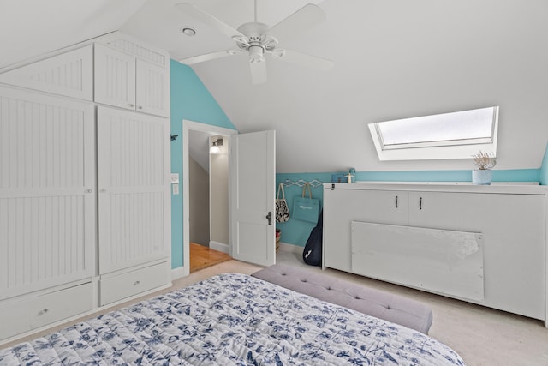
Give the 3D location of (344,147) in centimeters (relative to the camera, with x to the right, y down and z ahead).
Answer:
(93, -46, 359)

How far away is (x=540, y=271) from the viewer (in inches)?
91.1

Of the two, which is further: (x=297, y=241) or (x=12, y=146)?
(x=297, y=241)

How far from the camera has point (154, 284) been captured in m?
2.95

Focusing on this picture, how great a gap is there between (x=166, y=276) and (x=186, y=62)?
2276 millimetres

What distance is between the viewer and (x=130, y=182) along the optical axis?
2.72 meters

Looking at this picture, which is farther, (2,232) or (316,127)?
(316,127)

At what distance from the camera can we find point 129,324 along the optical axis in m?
1.34

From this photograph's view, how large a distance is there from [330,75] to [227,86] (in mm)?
1382

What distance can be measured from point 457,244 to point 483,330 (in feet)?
2.43

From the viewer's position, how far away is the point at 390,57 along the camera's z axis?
2441 millimetres

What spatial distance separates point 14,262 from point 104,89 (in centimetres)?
157

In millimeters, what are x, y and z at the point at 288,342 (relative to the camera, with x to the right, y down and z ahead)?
(66, 705, 1207)

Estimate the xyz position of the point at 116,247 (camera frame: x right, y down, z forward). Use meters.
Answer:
(-1.51, 0.61, 2.61)

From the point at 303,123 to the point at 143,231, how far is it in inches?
90.5

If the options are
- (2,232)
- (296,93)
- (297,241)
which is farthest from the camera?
(297,241)

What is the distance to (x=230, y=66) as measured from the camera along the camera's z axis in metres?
3.22

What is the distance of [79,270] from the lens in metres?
2.37

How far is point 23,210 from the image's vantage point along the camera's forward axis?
207cm

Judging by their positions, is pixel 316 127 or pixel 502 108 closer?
pixel 502 108

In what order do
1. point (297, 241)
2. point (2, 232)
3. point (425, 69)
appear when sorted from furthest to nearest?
point (297, 241), point (425, 69), point (2, 232)

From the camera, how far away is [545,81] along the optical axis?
2.14 m

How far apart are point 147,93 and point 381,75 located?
2366mm
